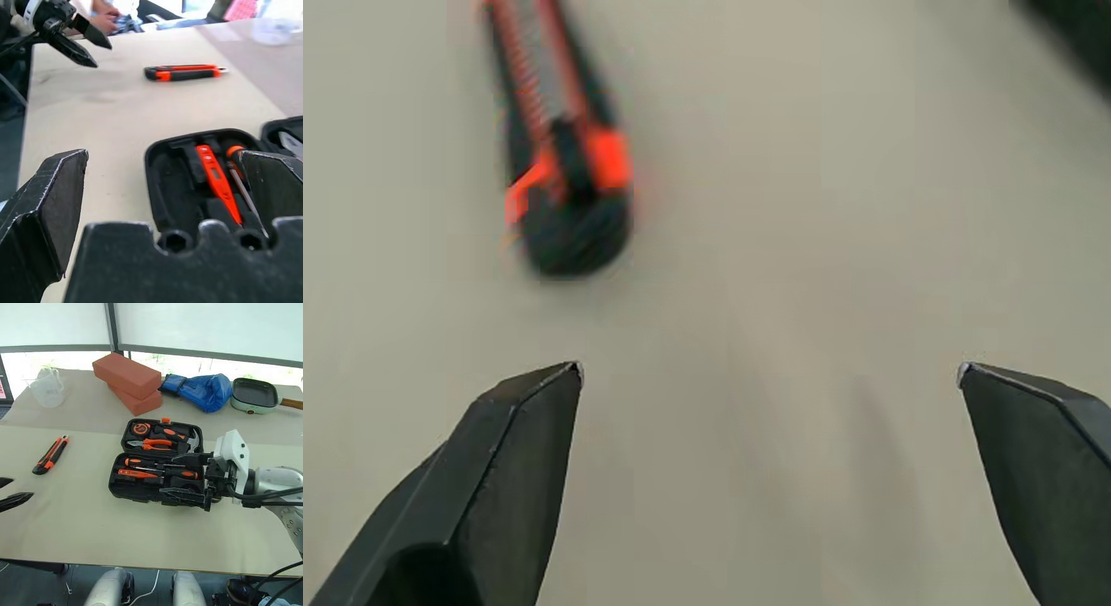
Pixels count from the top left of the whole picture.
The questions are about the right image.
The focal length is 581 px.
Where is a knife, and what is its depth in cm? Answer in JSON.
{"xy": [556, 148], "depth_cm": 16.9}
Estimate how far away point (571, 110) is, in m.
0.174
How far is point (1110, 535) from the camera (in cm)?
6.4
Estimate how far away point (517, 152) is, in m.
0.175
